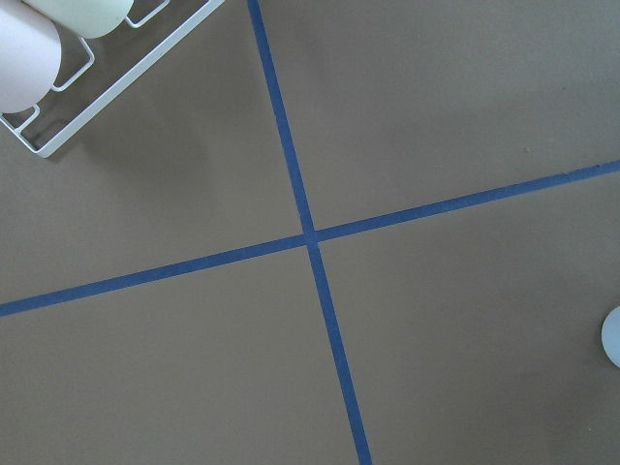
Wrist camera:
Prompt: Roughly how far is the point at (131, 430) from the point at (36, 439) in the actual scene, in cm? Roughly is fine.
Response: approximately 7 cm

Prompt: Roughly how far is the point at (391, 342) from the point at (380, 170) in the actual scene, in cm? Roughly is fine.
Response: approximately 15 cm

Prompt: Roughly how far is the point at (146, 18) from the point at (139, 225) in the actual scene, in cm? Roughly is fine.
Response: approximately 18 cm

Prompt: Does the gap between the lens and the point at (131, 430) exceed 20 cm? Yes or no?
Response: yes

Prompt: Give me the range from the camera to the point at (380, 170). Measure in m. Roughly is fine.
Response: approximately 0.39 m

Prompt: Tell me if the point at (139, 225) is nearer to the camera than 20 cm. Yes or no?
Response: no

